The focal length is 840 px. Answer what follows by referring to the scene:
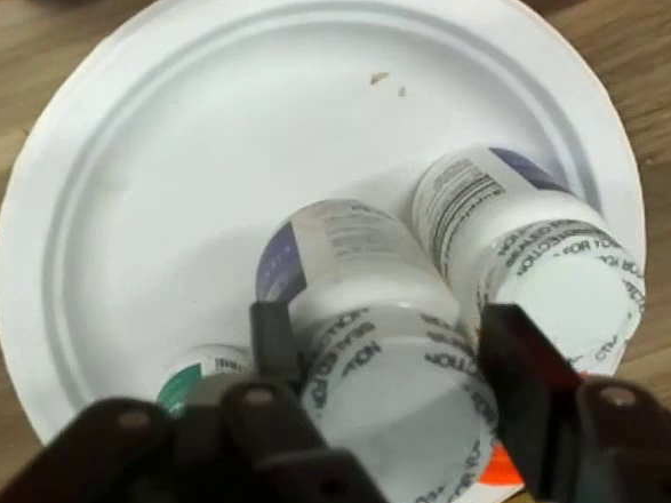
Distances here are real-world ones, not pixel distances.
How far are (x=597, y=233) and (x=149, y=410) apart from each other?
14.1 cm

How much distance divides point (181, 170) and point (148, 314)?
5.4 centimetres

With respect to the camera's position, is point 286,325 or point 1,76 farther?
point 1,76

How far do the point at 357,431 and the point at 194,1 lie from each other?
0.143 meters

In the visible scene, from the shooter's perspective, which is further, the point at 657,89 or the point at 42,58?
the point at 657,89

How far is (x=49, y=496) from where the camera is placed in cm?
9.8

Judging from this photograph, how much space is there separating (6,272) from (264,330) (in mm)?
141

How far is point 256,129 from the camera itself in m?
0.276

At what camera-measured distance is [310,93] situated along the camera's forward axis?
276 millimetres

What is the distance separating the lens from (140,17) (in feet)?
0.784

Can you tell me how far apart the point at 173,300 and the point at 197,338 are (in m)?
0.018

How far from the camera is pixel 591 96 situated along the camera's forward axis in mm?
276

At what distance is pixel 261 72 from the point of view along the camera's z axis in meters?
0.269

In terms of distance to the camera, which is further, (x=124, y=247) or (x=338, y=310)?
(x=124, y=247)

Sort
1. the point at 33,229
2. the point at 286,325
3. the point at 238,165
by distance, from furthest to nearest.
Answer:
the point at 238,165, the point at 33,229, the point at 286,325

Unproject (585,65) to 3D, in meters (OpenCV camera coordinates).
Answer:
(0.077, -0.058, 0.272)

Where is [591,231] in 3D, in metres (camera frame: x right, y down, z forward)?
(0.064, -0.005, 0.222)

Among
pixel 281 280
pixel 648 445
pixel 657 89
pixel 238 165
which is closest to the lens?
pixel 648 445

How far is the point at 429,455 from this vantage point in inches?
6.24

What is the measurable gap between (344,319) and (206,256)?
13.8 cm

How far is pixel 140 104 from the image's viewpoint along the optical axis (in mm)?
254

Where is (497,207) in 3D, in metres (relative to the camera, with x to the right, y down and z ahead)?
(0.044, -0.012, 0.238)

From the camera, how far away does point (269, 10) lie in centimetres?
24.9
